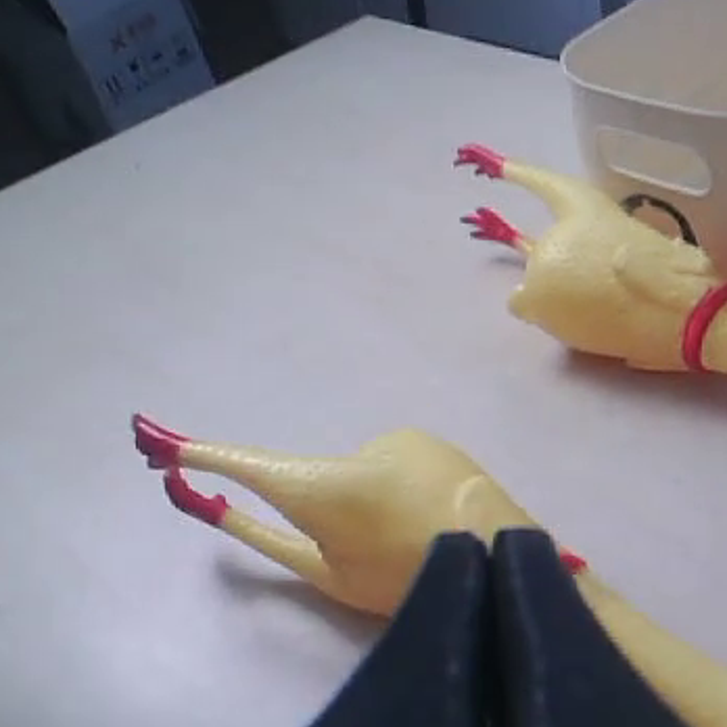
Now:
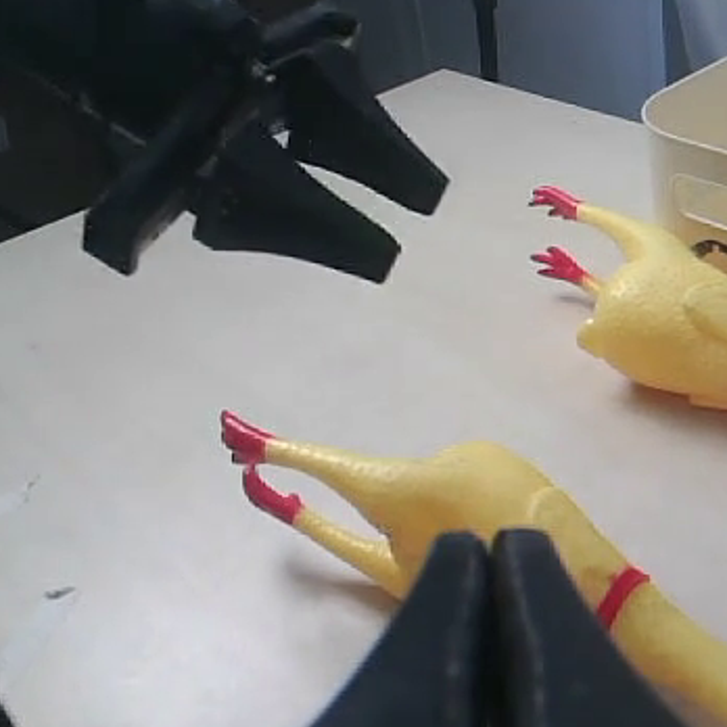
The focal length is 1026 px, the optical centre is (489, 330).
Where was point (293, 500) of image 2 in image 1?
[219, 501]
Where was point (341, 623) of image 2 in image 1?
[275, 626]
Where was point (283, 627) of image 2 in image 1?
[216, 634]
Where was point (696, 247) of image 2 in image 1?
[626, 202]
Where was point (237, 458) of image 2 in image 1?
[152, 463]
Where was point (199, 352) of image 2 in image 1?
[121, 341]
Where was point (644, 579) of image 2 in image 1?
[580, 564]
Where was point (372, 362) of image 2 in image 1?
[302, 341]
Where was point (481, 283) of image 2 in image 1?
[412, 247]
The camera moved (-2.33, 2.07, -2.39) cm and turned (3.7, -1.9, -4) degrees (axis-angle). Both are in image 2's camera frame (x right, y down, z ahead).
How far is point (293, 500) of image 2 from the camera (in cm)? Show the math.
In image 1: (219, 501)
Lens distortion: small
With the camera's turn undone = (219, 501) rotated by (-3.7, 1.9, 4) degrees = (238, 550)
Shift in x = 238 - 293 = -55 px
Pixels from centre = 238 - 489 = -251 px
Depth = (focal length × move right - pixels from centre × move ahead) / shift = (1026 × (-2.33) - (-251) × (-2.39)) / (-55) = (-2390.58 - 599.89) / (-55) = -2990.47 / (-55) = 54.4 cm
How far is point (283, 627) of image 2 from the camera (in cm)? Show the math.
In image 1: (216, 634)
Lens distortion: small
With the camera's turn undone = (216, 634) rotated by (-3.7, 1.9, 4) degrees = (224, 685)
Shift in x = 224 - 283 = -59 px
Pixels from centre = 224 - 489 = -265 px
Depth = (focal length × move right - pixels from centre × move ahead) / shift = (1026 × (-2.33) - (-265) × (-2.39)) / (-59) = (-2390.58 - 633.35) / (-59) = -3023.93 / (-59) = 51.3 cm
